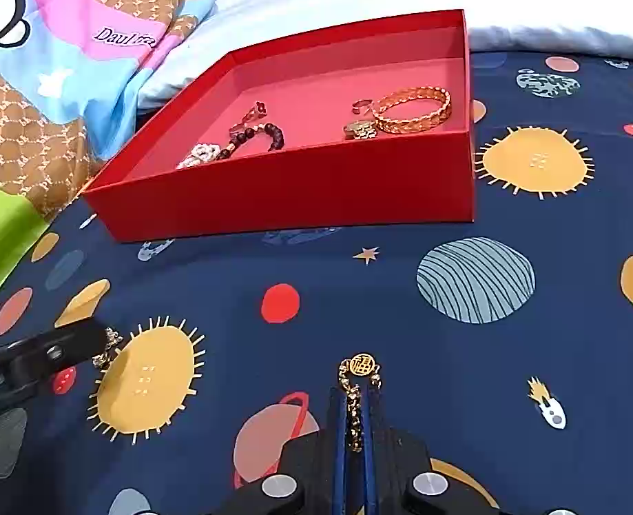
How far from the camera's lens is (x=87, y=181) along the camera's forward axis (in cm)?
43.4

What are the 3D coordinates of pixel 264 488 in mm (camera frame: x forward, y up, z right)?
(75, -45, -11)

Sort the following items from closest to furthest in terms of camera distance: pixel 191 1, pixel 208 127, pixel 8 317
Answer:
pixel 8 317 → pixel 208 127 → pixel 191 1

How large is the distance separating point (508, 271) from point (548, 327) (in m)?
0.032

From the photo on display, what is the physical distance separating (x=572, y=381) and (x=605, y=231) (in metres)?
0.083

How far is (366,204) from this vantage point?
0.205m

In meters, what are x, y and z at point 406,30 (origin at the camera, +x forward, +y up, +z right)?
(0.346, 0.209, 0.077)

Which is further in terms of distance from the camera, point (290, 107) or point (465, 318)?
point (290, 107)

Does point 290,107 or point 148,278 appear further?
point 290,107

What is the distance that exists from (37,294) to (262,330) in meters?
0.224

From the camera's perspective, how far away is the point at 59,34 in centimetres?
50.7

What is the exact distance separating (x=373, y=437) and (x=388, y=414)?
0.172ft

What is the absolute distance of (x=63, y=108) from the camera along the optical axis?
0.463 m

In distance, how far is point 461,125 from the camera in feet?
0.854

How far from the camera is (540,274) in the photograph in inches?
6.40

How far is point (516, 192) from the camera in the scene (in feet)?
0.663

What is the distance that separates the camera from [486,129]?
0.250 meters

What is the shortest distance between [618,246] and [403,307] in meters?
0.105

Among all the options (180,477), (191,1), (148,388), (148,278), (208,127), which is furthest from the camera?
(191,1)

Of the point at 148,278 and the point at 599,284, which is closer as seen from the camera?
the point at 599,284

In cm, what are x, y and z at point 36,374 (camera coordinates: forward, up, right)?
(13.5, -4.1, -11.0)

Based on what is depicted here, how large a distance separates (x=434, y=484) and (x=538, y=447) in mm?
68

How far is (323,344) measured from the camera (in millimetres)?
174
